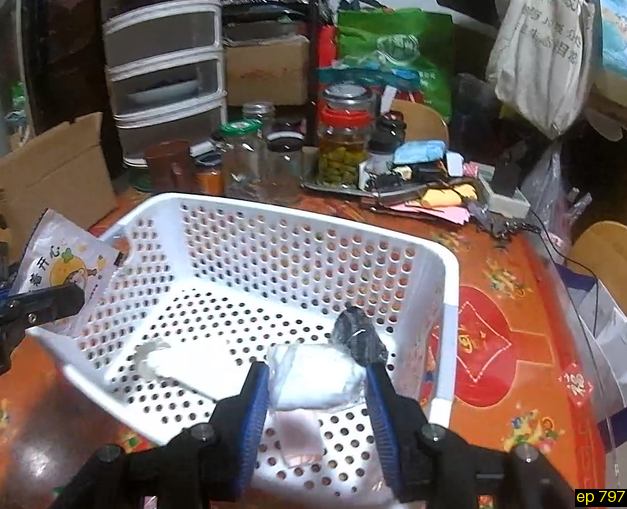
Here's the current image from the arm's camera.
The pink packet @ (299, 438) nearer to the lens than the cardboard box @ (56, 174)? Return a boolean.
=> true
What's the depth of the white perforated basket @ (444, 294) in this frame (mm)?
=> 202
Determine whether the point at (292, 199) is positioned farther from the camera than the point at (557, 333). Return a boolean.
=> true
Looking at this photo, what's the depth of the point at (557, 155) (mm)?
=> 582
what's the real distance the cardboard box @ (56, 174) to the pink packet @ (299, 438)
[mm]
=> 536
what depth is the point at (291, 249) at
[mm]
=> 304
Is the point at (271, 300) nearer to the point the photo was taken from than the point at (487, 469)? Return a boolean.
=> false
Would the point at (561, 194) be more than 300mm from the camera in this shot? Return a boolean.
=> true
